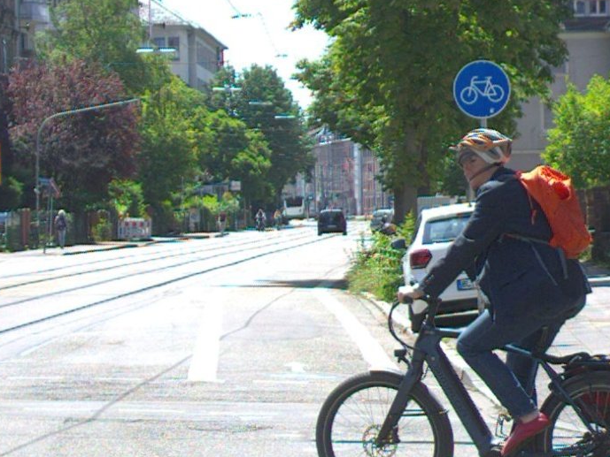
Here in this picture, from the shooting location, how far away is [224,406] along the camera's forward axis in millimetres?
22898

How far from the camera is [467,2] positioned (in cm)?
5064

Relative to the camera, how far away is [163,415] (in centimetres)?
2197

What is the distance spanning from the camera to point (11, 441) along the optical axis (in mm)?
19337

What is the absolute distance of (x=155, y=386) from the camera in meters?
25.4
